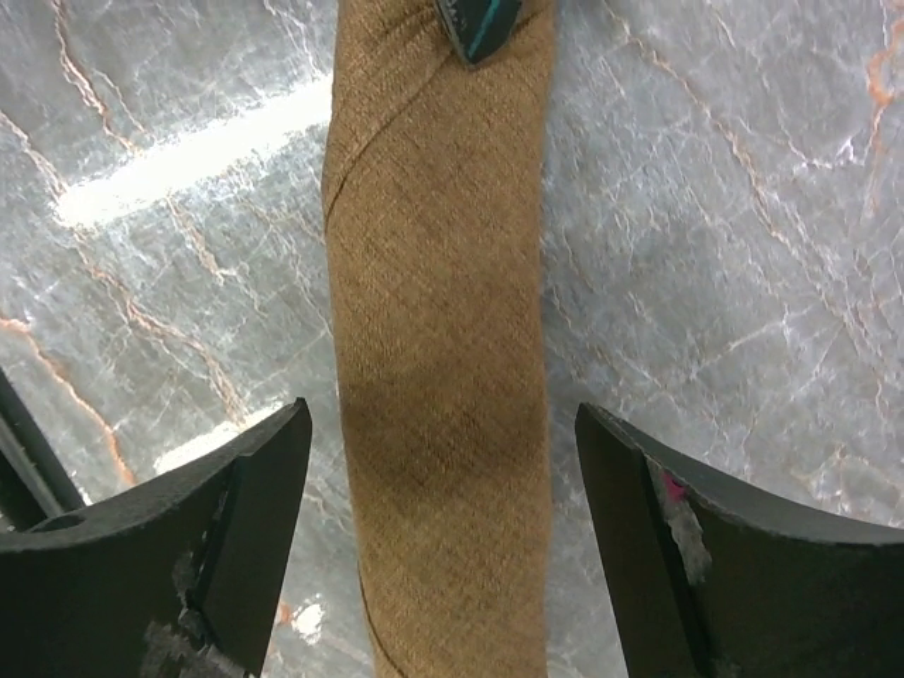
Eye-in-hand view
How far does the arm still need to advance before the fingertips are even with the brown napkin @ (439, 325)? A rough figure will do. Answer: 2 cm
